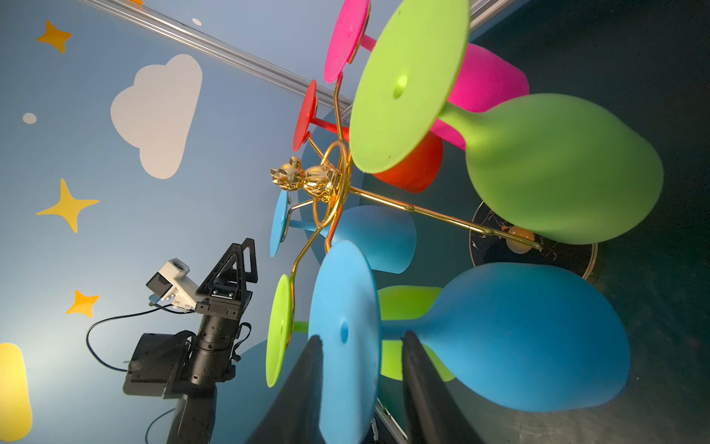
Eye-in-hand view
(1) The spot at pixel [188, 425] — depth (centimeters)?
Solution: ~36.2 centimeters
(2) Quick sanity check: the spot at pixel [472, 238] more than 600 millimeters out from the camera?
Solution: nope
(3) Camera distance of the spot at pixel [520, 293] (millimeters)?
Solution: ~140 millimeters
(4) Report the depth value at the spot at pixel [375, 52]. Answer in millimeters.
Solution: ~136 millimeters
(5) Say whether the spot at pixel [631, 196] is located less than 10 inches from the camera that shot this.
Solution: yep
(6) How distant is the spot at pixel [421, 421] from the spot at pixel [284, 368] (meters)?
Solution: ~0.865 meters
